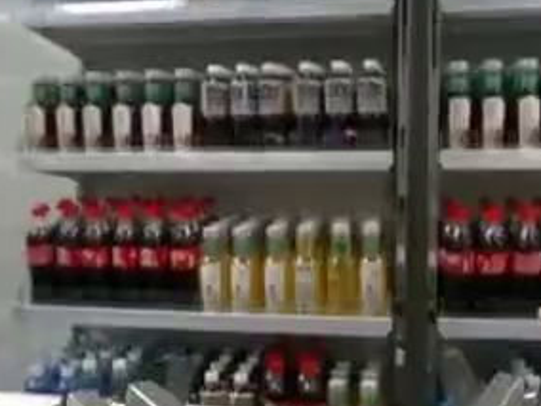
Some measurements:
How far back from the lens is the spot at pixel 88,101, in m? 1.54 m.
How far into the scene is the spot at pixel 237,376, counting from the camera, in m? 1.41 m.
What depth would a depth sensor at the camera report for the spot at pixel 195,147, in m? 1.49 m.
Is the spot at pixel 153,342 located more distant from the camera compared to the spot at pixel 456,271? (yes/no) Yes.
camera to the spot at pixel 423,63 distance pls
(in m) 1.23 m.
Please tell me the depth of the spot at pixel 381,29 as seen from the camera. (in m) 1.52 m.
Estimate the real-world distance between the spot at pixel 237,376 and the spot at pixel 381,29. (in m) 0.88 m.
